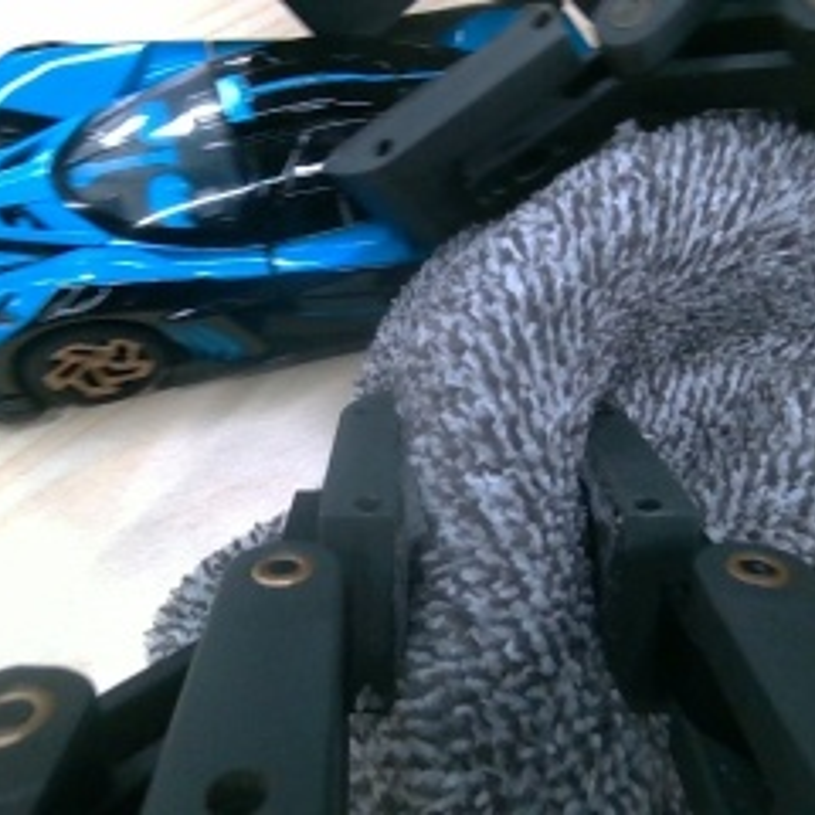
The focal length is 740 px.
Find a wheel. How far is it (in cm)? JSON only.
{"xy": [93, 365], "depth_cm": 12.0}
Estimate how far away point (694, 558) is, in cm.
6.7
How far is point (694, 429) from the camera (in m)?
0.090
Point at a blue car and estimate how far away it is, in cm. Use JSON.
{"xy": [130, 249], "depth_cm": 11.7}
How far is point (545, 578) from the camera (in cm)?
7.0
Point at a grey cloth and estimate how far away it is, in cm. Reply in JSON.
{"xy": [674, 293], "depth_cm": 8.6}
